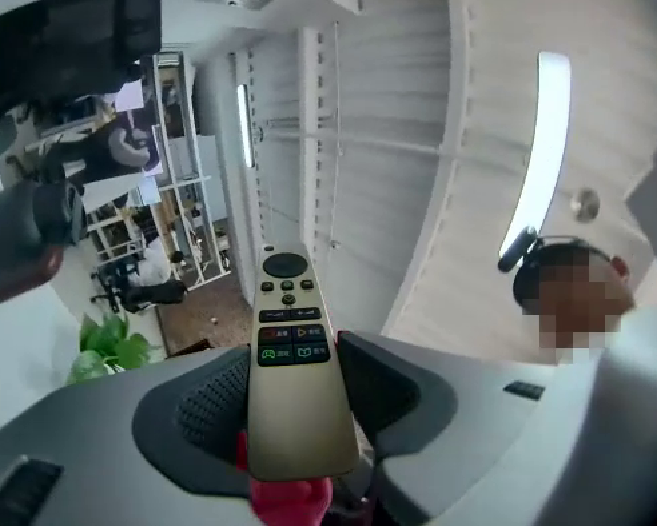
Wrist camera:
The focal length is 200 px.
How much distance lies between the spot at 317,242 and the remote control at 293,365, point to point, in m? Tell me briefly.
roughly 2.89 meters

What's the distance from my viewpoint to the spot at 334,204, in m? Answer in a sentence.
It's 2.44 meters away.

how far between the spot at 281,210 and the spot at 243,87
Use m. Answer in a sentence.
They're about 1.96 meters apart.

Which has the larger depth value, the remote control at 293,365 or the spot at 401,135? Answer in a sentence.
The spot at 401,135 lies farther out.

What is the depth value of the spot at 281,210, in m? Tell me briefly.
3.25 meters from the camera.

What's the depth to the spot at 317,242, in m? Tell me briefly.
About 2.96 meters from the camera.

